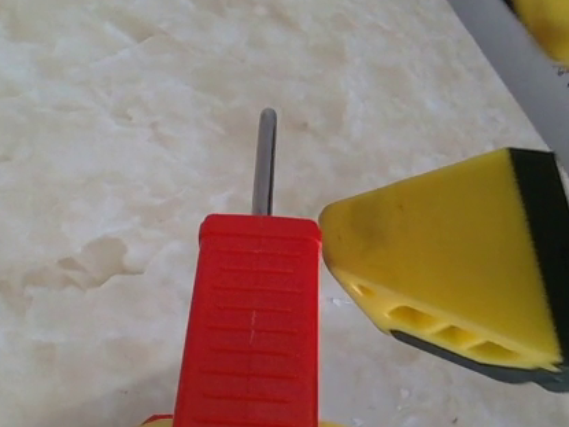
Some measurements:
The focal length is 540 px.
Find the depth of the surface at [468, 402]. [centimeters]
Around 37.8 cm
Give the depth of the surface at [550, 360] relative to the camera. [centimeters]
Around 12.8 cm
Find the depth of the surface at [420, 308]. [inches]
Around 4.9 in
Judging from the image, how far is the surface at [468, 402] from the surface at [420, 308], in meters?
Around 0.293 m
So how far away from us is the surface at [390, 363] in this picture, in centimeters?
Around 35.8 cm
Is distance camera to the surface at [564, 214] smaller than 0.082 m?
No
